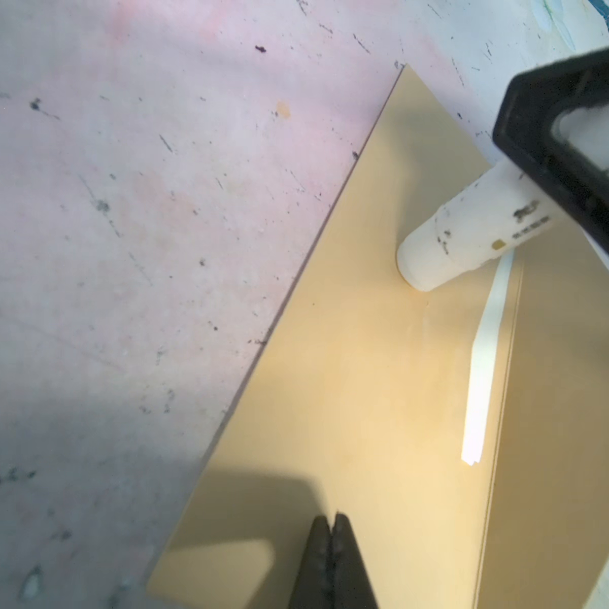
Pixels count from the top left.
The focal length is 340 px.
Question: How far in front of the tool tip does the letter at <484, 370> sit along the approach axis, ignoring sideways offset? Roughly is fine.
Answer: around 69 millimetres

Question: Lateral offset direction of the letter at <484, 370> relative to the TCP: left or right?
Answer: right

Question: How big a vertical shift, in the end effector's frame, aims the gripper at the letter at <484, 370>? Roughly is fine.
Answer: up: 4 millimetres

Question: Is the robot's tool lined up with the white stick at <460, 242>, allowing 30 millimetres of error? Answer yes or no.
Answer: no

Question: gripper pushed 140 millimetres where it points... still short of the white stick at <460, 242>? Answer yes or no.
Answer: no

